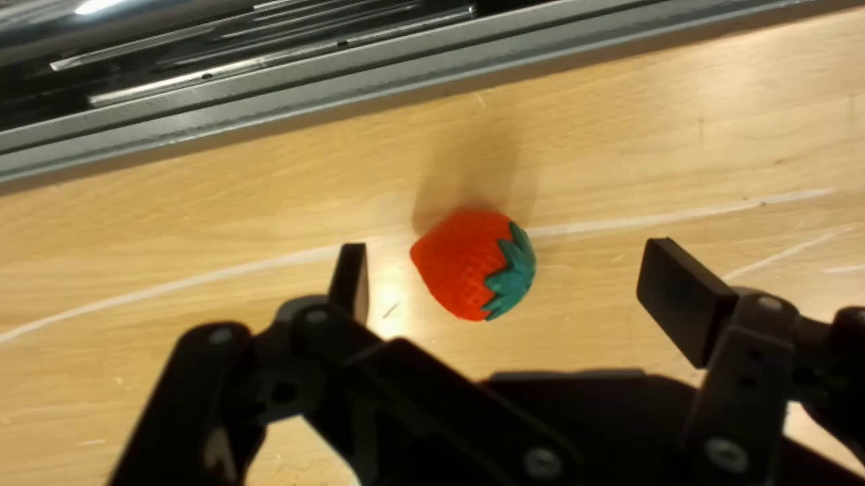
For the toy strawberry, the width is 40 millimeters.
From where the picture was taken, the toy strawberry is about 168 millimeters away.
